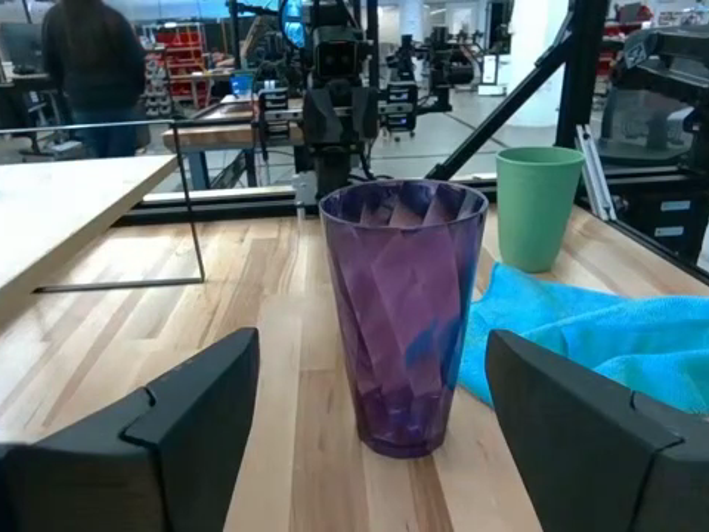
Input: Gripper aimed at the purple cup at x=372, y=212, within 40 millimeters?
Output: Yep
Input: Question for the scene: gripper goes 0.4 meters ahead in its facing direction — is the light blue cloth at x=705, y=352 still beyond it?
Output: Nope
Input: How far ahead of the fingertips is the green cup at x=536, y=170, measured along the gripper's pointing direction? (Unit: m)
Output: Roughly 0.374 meters
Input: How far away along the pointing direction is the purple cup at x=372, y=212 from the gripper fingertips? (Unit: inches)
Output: Roughly 7.7 inches
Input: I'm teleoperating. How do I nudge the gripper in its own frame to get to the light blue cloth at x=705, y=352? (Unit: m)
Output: Right: 0.246 meters, down: 0.112 meters, forward: 0.196 meters
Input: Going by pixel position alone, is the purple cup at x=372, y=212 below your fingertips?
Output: Nope
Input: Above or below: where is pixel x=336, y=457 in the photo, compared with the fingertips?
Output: Below
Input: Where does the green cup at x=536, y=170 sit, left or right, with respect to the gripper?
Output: Right
